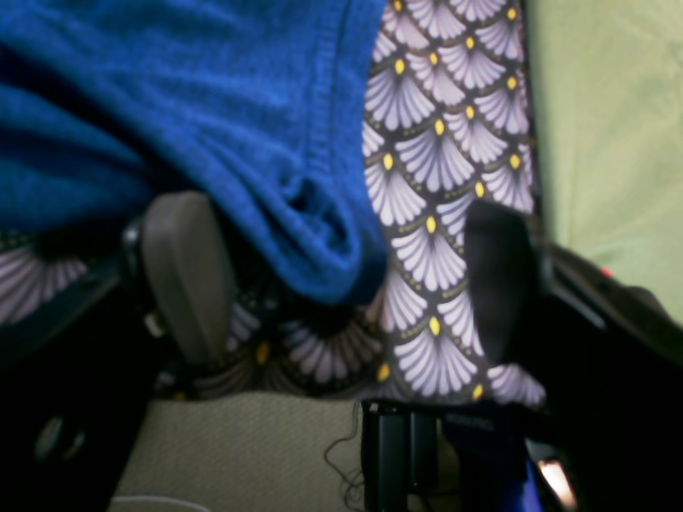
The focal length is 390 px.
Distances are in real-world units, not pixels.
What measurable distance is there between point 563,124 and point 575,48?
0.055 m

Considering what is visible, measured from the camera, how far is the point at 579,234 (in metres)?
0.175

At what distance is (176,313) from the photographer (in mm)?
74

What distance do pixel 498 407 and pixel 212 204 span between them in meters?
0.179

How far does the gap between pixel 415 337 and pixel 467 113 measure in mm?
101

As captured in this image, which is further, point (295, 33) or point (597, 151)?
point (597, 151)

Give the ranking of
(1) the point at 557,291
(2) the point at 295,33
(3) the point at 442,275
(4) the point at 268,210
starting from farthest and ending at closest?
1. (3) the point at 442,275
2. (2) the point at 295,33
3. (4) the point at 268,210
4. (1) the point at 557,291

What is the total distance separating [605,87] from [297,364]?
21.8 centimetres

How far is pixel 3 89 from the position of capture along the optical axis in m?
0.079

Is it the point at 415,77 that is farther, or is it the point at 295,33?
the point at 415,77

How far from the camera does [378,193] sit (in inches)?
5.81

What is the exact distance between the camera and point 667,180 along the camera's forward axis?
213mm

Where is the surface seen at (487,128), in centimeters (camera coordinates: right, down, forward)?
(6.4, -5.6, 17.0)

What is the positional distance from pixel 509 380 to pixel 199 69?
0.142 metres

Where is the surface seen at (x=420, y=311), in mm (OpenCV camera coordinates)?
(28, 20, 138)

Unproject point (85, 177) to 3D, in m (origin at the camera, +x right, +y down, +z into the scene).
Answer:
(-0.055, -0.017, 0.085)

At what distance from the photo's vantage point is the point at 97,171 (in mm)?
86

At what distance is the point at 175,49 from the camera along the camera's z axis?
9.9cm

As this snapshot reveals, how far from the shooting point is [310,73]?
0.113 metres

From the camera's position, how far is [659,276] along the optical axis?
191mm

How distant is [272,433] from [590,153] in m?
0.791

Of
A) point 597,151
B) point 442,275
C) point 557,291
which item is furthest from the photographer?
point 597,151

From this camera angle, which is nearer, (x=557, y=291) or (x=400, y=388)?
(x=557, y=291)
